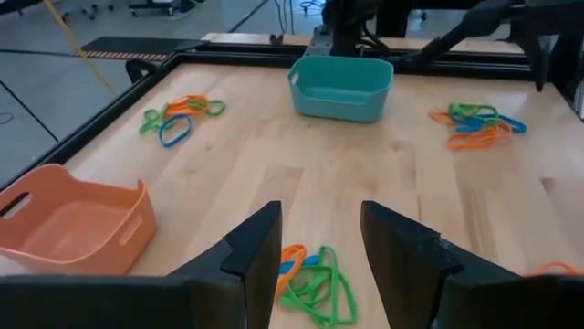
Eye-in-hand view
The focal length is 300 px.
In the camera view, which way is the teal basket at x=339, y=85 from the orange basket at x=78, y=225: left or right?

right

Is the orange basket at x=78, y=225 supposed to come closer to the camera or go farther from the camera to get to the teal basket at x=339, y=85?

farther

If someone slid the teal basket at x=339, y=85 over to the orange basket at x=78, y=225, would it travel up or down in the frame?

down

